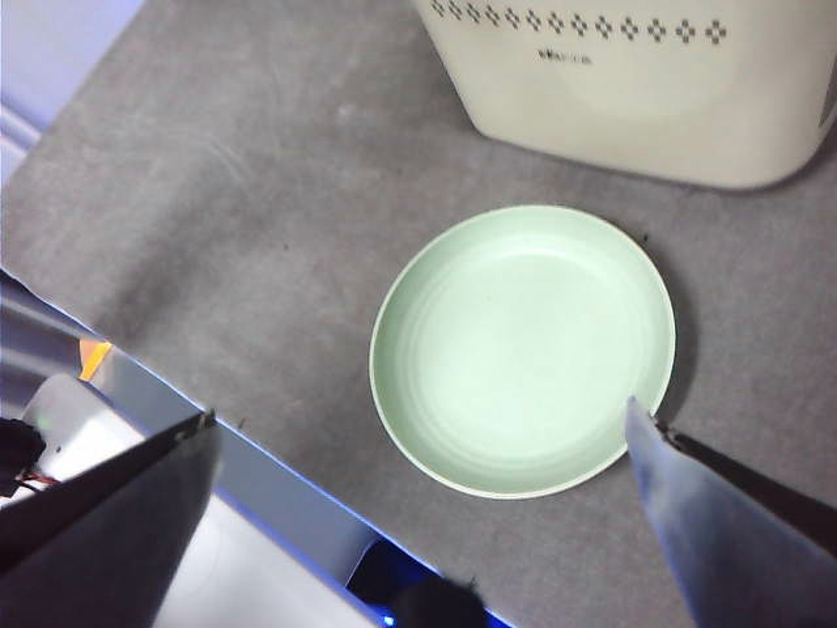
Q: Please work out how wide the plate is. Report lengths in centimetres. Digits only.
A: 19.6
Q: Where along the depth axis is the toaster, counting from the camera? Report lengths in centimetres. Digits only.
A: 31.9
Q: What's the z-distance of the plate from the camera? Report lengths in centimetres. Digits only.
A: 39.5
